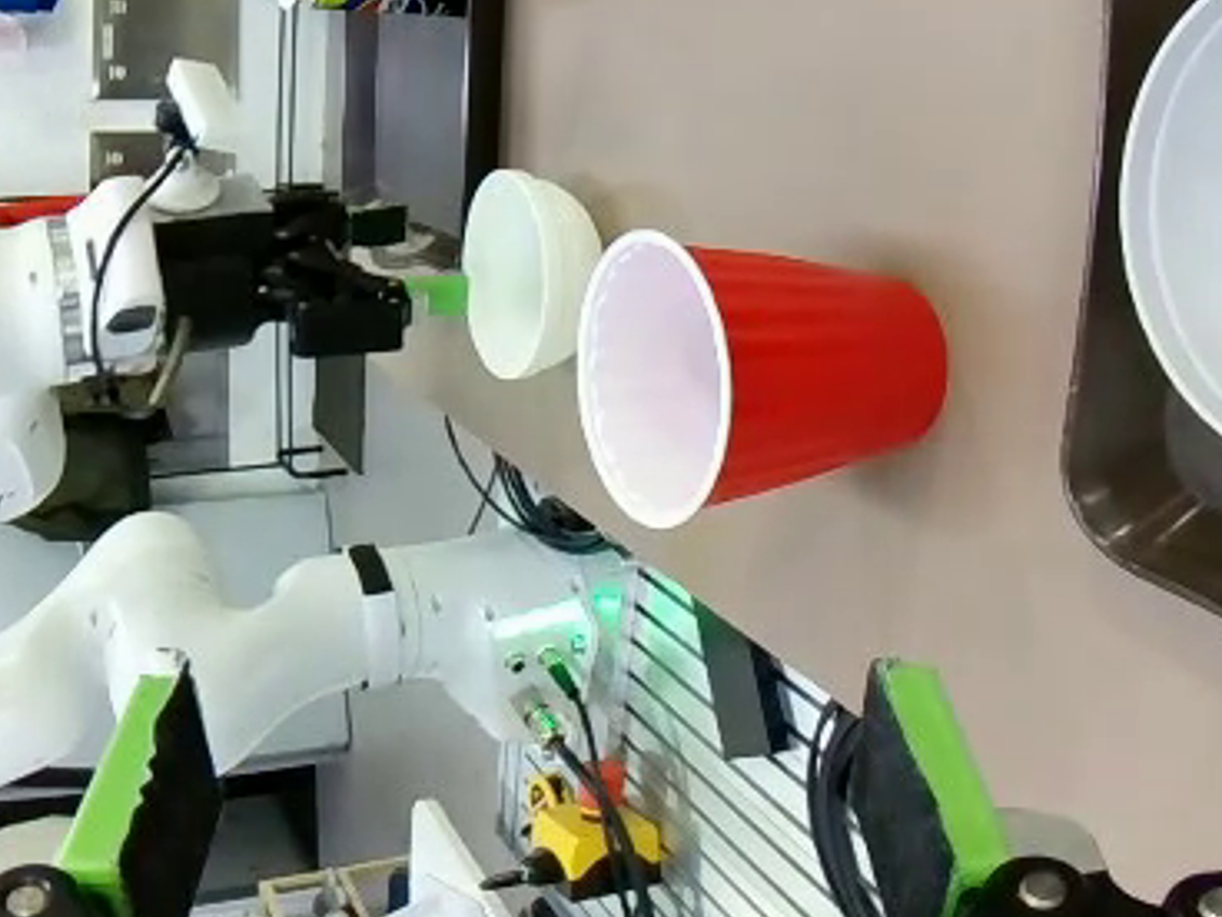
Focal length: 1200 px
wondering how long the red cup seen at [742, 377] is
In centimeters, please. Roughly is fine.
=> 13 centimetres
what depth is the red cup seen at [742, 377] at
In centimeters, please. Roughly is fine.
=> 35 centimetres
